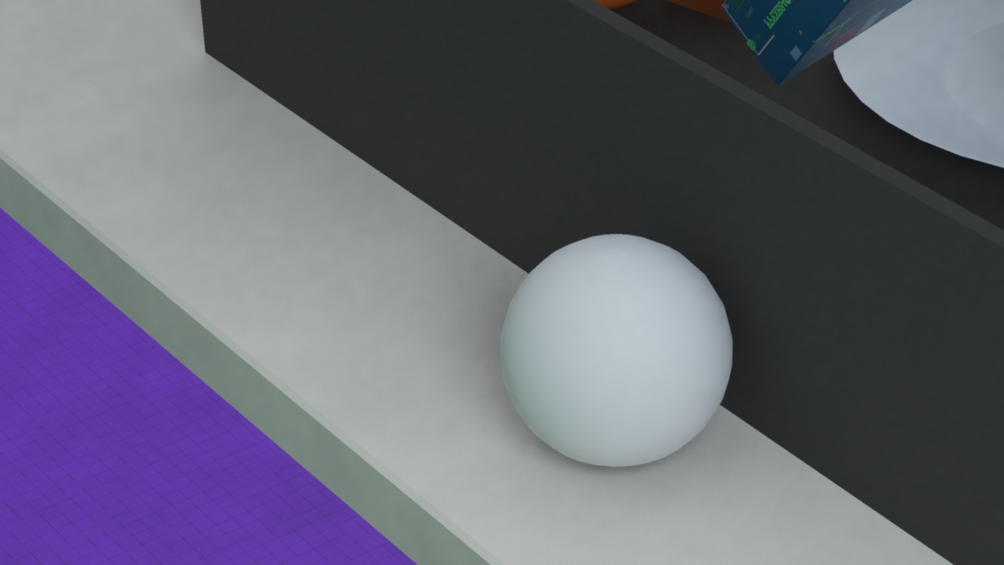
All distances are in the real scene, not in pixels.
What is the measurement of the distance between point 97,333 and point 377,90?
3.686ft

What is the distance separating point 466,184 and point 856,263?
0.707 feet

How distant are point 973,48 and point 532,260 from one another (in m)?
0.23

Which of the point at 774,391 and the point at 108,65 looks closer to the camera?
the point at 774,391

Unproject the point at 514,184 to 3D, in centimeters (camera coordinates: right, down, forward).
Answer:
(0.5, -3.5, 100.6)

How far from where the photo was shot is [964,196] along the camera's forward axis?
1.05 m

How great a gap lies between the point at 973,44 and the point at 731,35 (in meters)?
0.10

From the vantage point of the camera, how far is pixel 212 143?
110.7 cm

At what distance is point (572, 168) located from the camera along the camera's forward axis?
970 millimetres

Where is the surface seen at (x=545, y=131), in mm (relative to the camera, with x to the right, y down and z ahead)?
(15, -52, 977)

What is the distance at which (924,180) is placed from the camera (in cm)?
106.1

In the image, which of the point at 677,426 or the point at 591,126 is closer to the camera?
the point at 677,426

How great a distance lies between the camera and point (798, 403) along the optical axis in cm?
90.9

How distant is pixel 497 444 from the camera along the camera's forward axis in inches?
36.67

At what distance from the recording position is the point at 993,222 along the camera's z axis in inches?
40.70

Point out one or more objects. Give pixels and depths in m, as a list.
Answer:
- ball [616,351]: 0.871 m

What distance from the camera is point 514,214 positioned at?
1.01m

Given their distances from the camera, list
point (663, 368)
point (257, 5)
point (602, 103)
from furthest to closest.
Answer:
point (257, 5) > point (602, 103) > point (663, 368)
